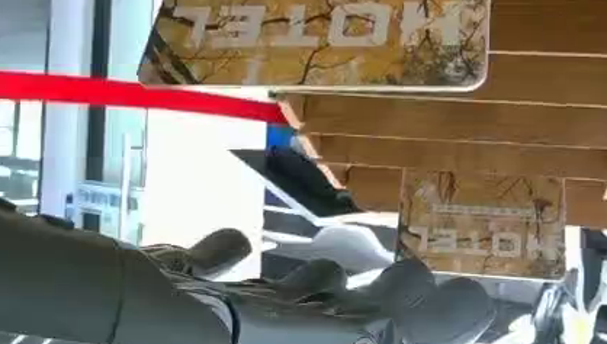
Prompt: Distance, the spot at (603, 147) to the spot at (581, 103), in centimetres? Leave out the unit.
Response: 3.1

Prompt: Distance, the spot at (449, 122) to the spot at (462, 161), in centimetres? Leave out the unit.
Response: 2.9

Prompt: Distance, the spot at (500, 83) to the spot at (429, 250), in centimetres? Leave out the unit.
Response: 6.8

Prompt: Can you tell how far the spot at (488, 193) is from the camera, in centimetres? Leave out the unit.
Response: 20.8

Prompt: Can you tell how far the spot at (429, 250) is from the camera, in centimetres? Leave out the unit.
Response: 20.7

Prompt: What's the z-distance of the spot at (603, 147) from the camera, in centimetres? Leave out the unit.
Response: 17.7

